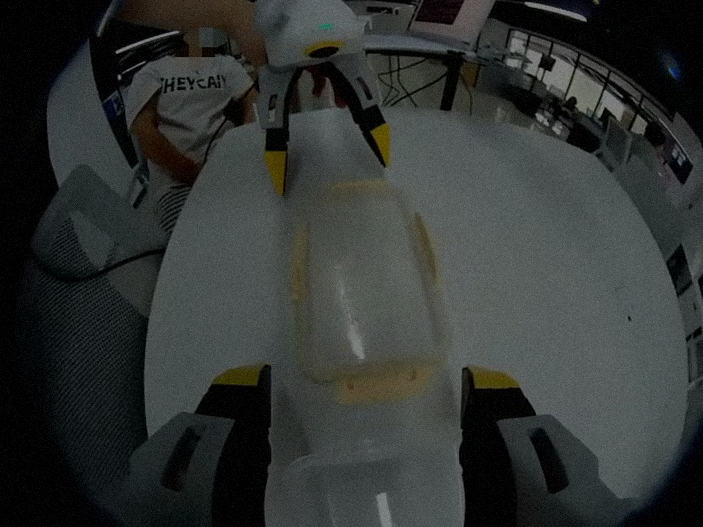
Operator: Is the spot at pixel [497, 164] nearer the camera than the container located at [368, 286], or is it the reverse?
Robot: container located at [368, 286]
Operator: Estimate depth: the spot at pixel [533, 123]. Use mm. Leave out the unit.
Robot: 2511
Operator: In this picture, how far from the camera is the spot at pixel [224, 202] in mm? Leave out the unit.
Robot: 236
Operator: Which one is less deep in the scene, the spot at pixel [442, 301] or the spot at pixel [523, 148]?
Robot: spot at pixel [442, 301]
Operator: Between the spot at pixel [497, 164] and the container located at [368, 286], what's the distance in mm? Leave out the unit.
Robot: 288
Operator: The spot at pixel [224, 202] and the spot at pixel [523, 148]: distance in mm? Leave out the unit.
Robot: 523
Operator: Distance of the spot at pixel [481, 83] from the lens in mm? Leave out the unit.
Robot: 2902
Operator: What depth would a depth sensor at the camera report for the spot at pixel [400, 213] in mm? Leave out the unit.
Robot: 222
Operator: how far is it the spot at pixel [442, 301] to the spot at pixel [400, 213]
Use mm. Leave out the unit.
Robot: 96
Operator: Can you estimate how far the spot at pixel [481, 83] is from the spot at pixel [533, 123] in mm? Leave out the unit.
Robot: 1271
